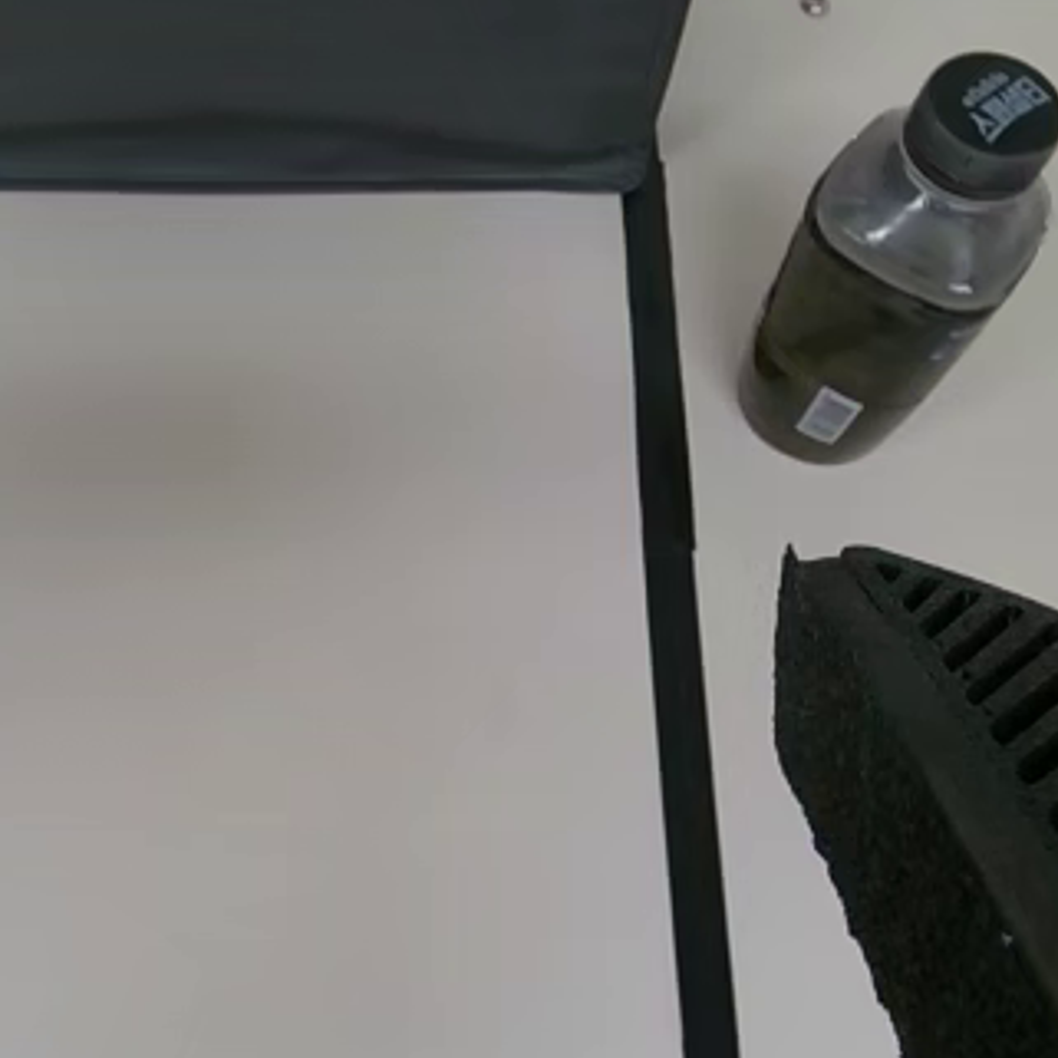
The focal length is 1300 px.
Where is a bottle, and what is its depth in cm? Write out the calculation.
Location: (931, 212)
Endpoints: (817, 187), (985, 321)
Size in the image = √((985 - 817)² + (321 - 187)²) = 215 px
Actual size ≈ 6.4 cm
Distance from the camera = focal length · actual size / size in the image = 1300 · 6.4 / 215 = 38.7 cm
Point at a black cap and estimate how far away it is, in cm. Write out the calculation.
Location: (987, 113)
Endpoints: (943, 186), (1026, 63)
Size in the image = √((1026 - 943)² + (186 - 63)²) = 148 px
Actual size ≈ 4.3 cm
Distance from the camera = focal length · actual size / size in the image = 1300 · 4.3 / 148 = 37.8 cm
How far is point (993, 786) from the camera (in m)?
0.08
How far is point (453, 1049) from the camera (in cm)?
39.8
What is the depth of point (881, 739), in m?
0.09
